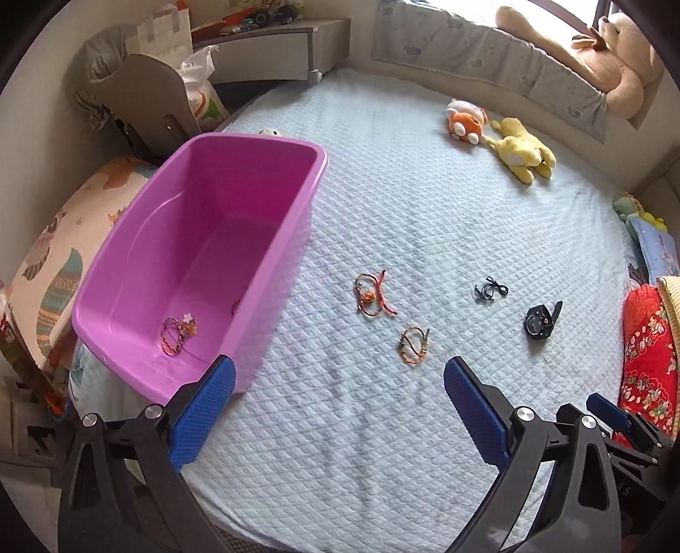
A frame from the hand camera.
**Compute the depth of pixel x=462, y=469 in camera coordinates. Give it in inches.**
12.0 inches

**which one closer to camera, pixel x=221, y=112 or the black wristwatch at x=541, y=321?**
the black wristwatch at x=541, y=321

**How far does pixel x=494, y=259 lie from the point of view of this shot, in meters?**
0.470 meters

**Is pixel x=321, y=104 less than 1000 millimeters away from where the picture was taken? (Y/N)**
Y

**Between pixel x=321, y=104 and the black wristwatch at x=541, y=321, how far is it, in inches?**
33.5 inches

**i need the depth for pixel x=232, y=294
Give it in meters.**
0.417 meters

